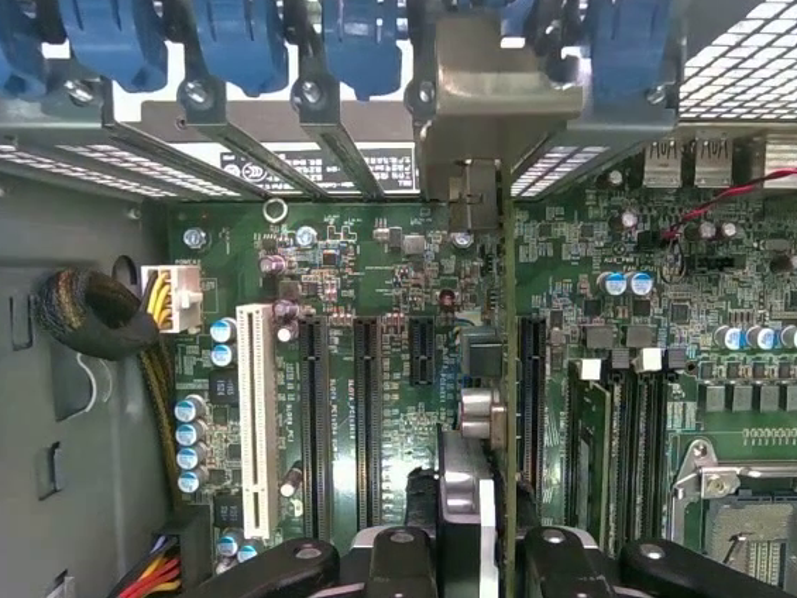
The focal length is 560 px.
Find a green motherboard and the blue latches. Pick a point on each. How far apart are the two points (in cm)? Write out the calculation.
Green motherboard: pixel (366, 278), depth: about 20.8 cm
Blue latches: pixel (246, 35), depth: about 8.3 cm
Gap in the image plane: about 2.8 cm
Depth gap = 20.8 - 8.3 = 12.5 cm
Straight-line distance = sqrt(gap in the image plane^2 + depth gap^2) = sqrt(2.8^2 + 12.5^2) = 12.8 cm
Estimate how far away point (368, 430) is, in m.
0.21
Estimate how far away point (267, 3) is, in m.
0.08
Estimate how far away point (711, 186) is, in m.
0.19
